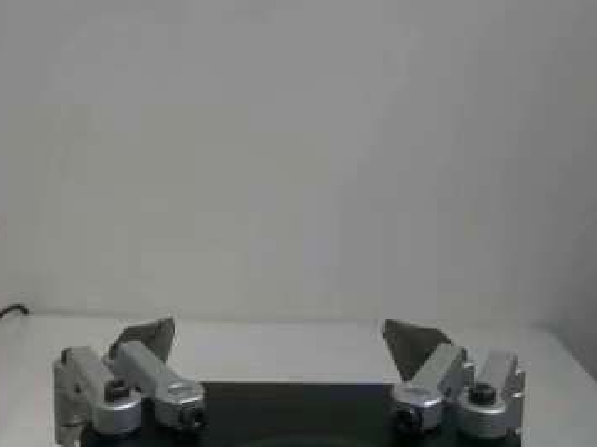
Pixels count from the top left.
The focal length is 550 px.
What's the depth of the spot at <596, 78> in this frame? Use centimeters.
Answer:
Approximately 56.0 centimeters.
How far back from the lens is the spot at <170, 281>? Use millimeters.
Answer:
657 millimeters.
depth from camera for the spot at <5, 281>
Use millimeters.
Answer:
I'd estimate 679 millimeters.
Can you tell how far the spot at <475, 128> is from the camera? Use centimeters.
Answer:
Close to 58.2 centimeters.
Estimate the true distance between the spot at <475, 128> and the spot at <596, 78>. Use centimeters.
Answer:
Estimated: 12.2 centimeters.
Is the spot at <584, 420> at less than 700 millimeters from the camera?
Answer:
yep
